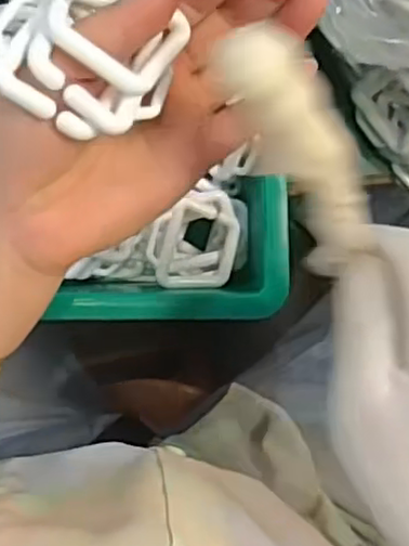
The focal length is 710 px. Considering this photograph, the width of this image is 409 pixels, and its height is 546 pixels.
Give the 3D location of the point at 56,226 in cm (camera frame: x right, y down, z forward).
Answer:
(-5.8, -1.8, 26.9)

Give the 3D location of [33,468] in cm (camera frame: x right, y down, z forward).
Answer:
(-8.3, 9.3, 33.0)

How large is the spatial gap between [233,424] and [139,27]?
36.1 centimetres

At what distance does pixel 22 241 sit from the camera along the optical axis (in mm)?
265

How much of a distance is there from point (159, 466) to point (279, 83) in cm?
16.8

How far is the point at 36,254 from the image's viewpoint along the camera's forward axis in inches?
10.61

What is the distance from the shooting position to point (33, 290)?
281mm

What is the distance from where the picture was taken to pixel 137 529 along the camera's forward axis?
262mm

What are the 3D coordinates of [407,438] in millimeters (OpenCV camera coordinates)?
(72, 60, 277)

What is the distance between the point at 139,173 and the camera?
0.285 metres

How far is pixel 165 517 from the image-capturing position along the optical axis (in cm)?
27.6

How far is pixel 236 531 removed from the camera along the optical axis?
290 millimetres

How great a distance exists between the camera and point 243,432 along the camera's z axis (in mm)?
545

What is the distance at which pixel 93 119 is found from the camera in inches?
9.73
